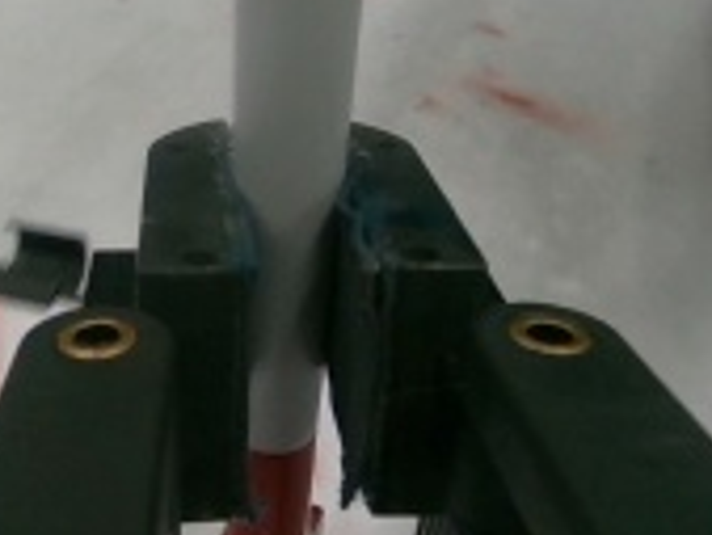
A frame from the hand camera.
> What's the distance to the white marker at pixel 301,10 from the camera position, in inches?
3.2 inches.
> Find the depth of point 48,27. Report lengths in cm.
24.9 centimetres.
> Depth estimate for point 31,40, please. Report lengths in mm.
245 millimetres.
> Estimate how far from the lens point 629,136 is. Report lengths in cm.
22.4 centimetres.
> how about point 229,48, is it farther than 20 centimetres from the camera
Yes.
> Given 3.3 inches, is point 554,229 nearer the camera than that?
No.
